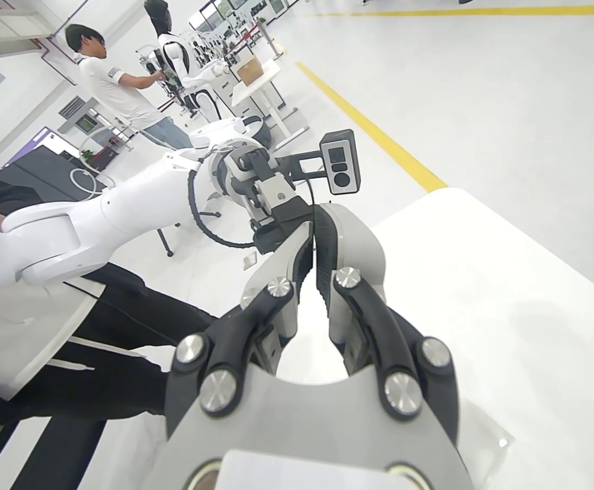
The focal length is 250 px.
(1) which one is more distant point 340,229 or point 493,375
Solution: point 493,375
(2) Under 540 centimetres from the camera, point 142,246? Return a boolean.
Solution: True
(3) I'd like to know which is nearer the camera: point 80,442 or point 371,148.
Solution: point 80,442
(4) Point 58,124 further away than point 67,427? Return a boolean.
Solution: True
